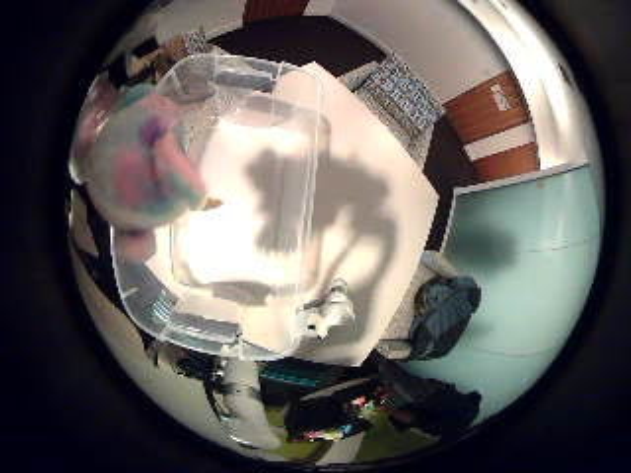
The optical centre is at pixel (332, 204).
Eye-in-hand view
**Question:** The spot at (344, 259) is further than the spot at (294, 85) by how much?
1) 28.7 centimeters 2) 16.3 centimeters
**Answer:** 2) 16.3 centimeters

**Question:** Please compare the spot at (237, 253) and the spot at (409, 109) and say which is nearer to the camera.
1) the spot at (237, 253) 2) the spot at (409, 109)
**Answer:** 1) the spot at (237, 253)

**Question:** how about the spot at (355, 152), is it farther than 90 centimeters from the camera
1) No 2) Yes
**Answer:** 1) No

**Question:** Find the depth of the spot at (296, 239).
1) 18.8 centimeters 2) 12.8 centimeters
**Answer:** 1) 18.8 centimeters

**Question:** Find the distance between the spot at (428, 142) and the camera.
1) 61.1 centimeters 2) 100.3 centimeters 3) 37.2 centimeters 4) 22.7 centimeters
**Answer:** 2) 100.3 centimeters

